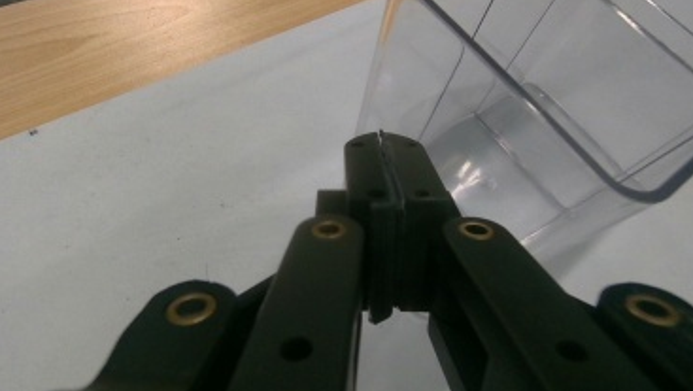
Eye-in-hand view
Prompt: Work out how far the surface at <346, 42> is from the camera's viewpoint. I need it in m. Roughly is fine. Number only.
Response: 0.21

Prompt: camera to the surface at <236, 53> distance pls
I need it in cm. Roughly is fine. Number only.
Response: 19

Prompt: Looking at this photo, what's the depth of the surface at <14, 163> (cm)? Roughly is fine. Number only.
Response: 15

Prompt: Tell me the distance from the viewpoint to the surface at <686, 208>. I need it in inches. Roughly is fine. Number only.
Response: 7

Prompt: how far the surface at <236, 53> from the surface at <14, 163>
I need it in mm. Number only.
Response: 99

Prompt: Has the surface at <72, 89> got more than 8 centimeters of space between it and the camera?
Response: yes

